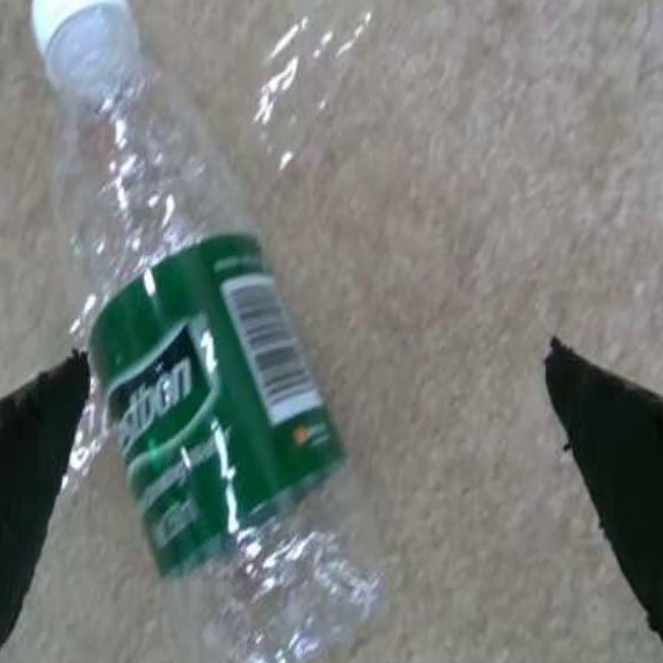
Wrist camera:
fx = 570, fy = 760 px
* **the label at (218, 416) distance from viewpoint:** 6in.
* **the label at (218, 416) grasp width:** 2in.
